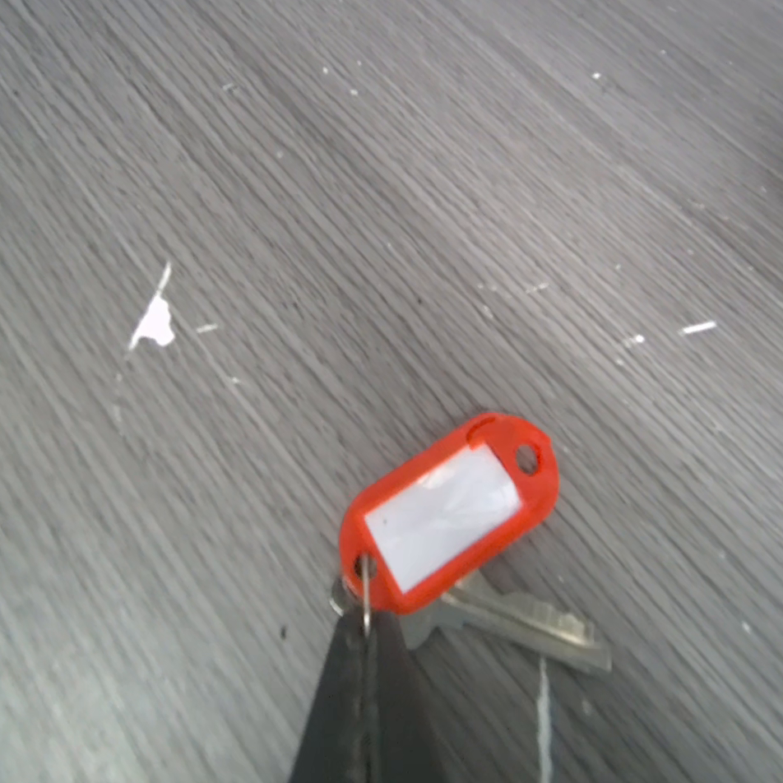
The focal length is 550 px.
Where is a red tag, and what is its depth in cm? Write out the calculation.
Pixel: (460, 502)
Endpoints: (345, 580), (550, 444)
Size in pixels = √((550 − 345)² + (580 − 444)²) = 246 px
Real size ≈ 4.7 cm
Depth = focal length × real size ÷ size in pixels = 550 × 4.7 ÷ 246 = 10.5 cm
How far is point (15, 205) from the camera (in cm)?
13.2
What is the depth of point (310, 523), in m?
0.108
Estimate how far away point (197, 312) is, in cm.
12.5
